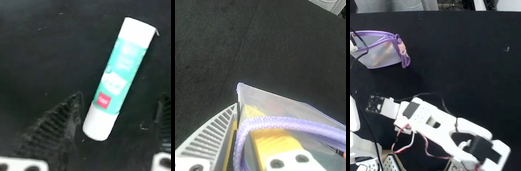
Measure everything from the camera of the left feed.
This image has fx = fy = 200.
In reality, the white glue stick at (117,78) is 0.020 metres wide.
A ruler laid along the white glue stick at (117,78) would read about 0.087 metres.
From the viewpoint of this photo, the white glue stick at (117,78) is 0.128 metres away.
